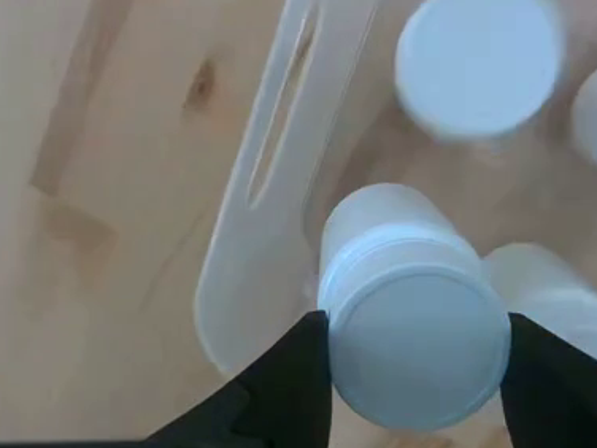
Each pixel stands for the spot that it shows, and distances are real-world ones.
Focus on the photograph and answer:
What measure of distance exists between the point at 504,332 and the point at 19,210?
0.22m

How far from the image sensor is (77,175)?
0.754 ft

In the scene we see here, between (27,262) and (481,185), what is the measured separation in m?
0.20

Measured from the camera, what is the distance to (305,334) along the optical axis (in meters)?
0.09

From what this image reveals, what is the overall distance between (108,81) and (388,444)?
19.6 cm

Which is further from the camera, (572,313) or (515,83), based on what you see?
(572,313)

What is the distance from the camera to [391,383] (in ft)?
0.32

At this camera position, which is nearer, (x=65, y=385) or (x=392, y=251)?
(x=392, y=251)

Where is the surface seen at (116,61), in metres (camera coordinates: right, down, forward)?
(-0.071, -0.064, 0.218)

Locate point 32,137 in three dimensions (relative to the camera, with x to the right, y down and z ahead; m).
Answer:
(-0.109, -0.035, 0.230)

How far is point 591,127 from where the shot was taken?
0.540ft

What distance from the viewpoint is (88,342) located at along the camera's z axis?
245 mm

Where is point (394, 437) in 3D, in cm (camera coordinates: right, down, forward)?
(4.4, 9.8, 22.8)

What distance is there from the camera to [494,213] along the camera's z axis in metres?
0.20

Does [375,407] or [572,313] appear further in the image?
[572,313]

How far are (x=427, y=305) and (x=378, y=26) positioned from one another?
0.14 meters

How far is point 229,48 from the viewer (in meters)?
0.21

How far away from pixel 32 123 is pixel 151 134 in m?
0.05

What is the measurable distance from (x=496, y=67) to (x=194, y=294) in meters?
0.16

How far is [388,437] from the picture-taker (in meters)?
0.23

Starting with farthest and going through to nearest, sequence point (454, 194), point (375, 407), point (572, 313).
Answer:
point (454, 194), point (572, 313), point (375, 407)

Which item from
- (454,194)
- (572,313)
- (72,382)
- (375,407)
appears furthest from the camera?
(72,382)

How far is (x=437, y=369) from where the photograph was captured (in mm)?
94
